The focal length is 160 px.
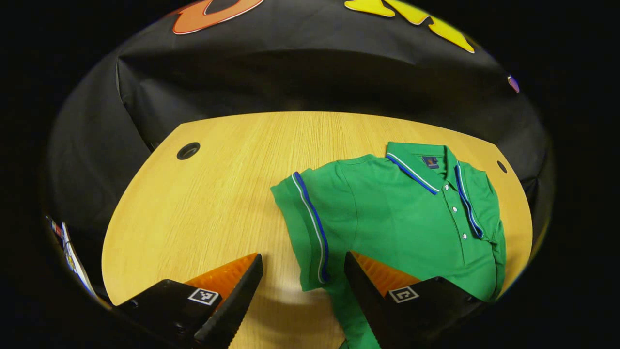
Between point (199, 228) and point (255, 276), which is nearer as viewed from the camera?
point (255, 276)

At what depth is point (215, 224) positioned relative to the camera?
15.1 cm

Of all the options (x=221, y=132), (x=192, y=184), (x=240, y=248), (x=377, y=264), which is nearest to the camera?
(x=377, y=264)

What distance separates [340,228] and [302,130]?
185 millimetres

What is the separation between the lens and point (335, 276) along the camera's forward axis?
4.74 inches

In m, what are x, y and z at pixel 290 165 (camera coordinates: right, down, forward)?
(-0.026, -0.016, 0.206)

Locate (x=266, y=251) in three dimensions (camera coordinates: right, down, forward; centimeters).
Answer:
(-4.4, 8.7, 13.8)

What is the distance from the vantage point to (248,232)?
147mm

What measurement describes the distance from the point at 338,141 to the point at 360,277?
0.685ft

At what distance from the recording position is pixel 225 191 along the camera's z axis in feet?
0.585

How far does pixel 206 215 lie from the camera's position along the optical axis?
15.6cm

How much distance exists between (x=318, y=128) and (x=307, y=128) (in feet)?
0.064

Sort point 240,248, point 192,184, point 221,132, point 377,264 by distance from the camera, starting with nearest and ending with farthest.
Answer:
point 377,264 → point 240,248 → point 192,184 → point 221,132

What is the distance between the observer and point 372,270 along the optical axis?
9.1 centimetres

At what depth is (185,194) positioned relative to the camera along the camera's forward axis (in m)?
0.174

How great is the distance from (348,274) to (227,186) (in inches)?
7.10

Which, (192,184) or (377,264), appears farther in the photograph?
(192,184)

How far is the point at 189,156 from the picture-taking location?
0.743 ft

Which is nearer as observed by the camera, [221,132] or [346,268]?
[346,268]

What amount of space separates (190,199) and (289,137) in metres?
0.188

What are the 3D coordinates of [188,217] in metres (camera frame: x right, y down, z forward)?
(-0.160, 0.062, 0.153)

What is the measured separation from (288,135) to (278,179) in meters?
0.094

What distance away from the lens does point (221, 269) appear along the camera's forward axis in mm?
86
